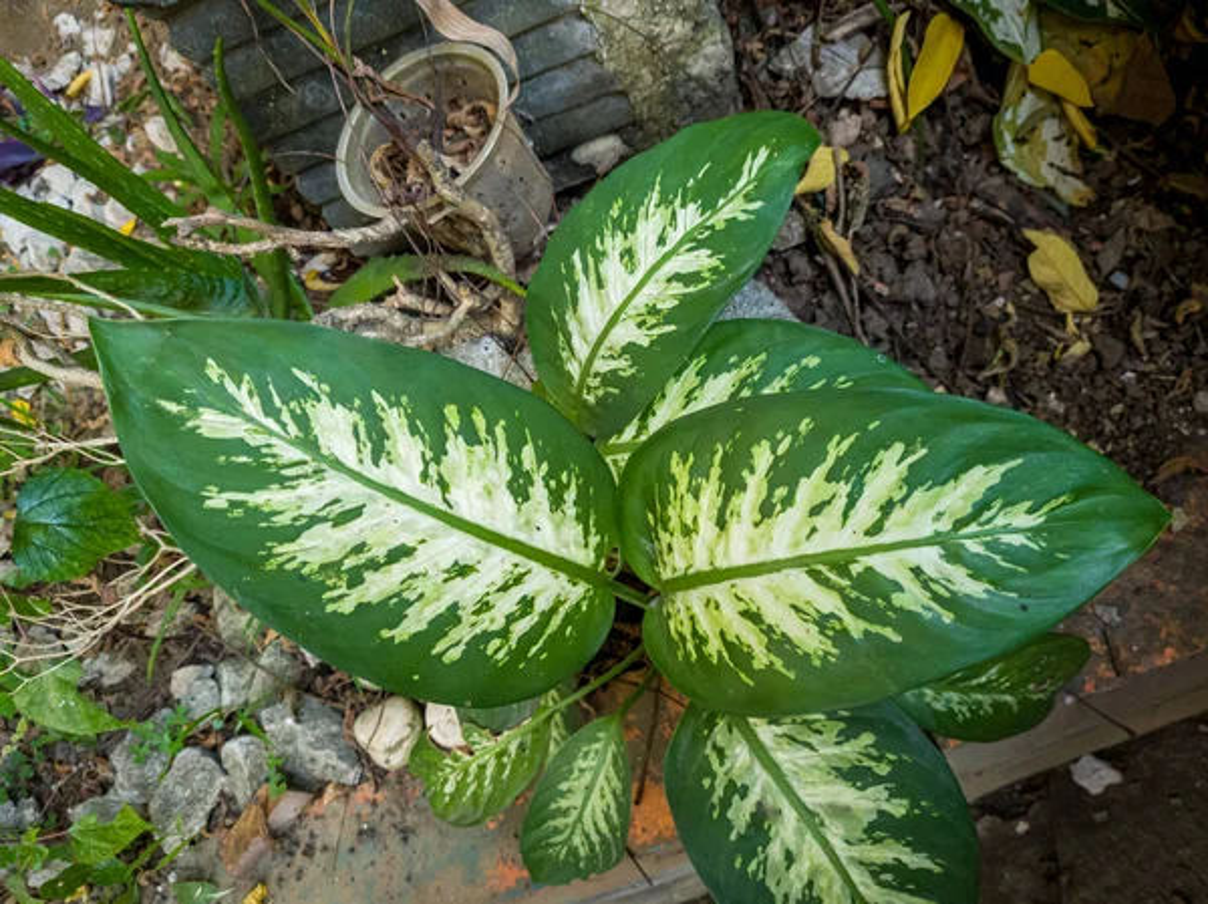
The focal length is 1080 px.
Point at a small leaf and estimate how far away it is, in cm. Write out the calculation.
Pixel: (997, 691)
Edges: (917, 723), (1090, 653)
Apparent size = sqrt((1090 - 917)**2 + (723 - 653)**2) = 187 px
True size ~ 9.0 cm
Depth = focal length * true size / apparent size = 1080 * 9.0 / 187 = 52.0 cm
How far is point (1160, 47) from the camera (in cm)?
67.8
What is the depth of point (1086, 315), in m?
0.685
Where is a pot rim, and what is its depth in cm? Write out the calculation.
Pixel: (393, 73)
Edges: (337, 182), (498, 61)
Apparent size = sqrt((498 - 337)**2 + (182 - 61)**2) = 201 px
True size ~ 11.4 cm
Depth = focal length * true size / apparent size = 1080 * 11.4 / 201 = 61.3 cm
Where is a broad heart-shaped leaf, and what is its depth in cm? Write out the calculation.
Pixel: (862, 542)
Edges: (633, 566), (1164, 510)
Apparent size = sqrt((1164 - 633)**2 + (566 - 510)**2) = 534 px
True size ~ 19.6 cm
Depth = focal length * true size / apparent size = 1080 * 19.6 / 534 = 39.6 cm
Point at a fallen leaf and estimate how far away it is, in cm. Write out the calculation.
Pixel: (1039, 139)
Edges: (1007, 75), (1080, 206)
Apparent size = sqrt((1080 - 1007)**2 + (206 - 75)**2) = 150 px
True size ~ 9.7 cm
Depth = focal length * true size / apparent size = 1080 * 9.7 / 150 = 69.8 cm
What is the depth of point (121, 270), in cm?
56.5
